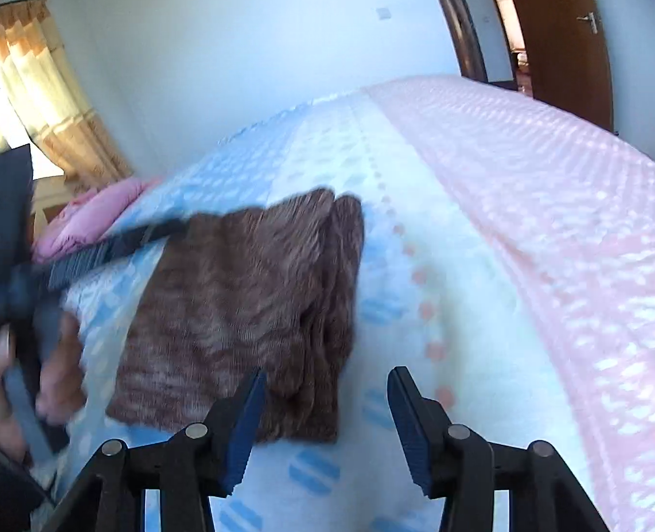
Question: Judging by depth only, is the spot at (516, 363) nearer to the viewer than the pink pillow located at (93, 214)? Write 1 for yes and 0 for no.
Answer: 1

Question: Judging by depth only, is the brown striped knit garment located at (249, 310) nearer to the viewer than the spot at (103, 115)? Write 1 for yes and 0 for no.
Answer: 1

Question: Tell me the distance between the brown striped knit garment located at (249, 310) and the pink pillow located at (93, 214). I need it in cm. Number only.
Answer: 119.8

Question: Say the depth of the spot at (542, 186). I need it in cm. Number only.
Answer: 23.7

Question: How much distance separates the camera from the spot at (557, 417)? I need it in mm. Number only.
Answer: 101

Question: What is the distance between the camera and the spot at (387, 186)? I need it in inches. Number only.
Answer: 13.0

